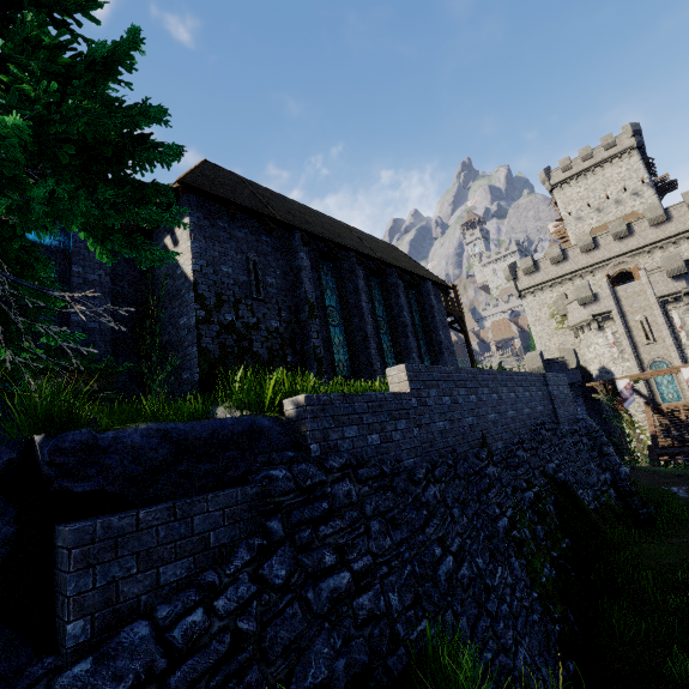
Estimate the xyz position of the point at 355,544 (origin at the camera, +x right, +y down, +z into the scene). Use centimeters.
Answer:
(14, 282, 547)

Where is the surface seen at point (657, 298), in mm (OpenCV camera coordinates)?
(27788, -4106, 34862)

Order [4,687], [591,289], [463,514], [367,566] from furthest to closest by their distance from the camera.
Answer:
[591,289] > [463,514] > [367,566] > [4,687]

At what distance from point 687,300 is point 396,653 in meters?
41.2

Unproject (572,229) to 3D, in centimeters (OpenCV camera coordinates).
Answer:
(3092, -1576, 5290)

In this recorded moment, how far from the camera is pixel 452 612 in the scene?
6.37 m

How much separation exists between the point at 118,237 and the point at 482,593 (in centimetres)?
832

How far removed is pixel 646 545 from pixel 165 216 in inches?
641

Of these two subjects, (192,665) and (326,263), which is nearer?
(192,665)

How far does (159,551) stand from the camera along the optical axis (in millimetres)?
3835

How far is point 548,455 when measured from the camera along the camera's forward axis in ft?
41.8

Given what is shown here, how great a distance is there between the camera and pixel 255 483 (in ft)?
16.0

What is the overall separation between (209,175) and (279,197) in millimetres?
3908

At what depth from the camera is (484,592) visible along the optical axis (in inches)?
284

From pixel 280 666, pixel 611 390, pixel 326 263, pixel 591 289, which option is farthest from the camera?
pixel 591 289

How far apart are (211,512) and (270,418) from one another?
1.69m

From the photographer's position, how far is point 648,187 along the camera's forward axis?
4769 cm

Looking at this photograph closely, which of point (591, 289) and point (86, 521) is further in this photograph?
point (591, 289)

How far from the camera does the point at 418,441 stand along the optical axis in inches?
307

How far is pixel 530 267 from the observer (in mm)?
45067

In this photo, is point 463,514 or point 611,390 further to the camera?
point 611,390

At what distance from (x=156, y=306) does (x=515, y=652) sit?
12010 millimetres

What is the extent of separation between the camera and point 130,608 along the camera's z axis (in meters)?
3.53
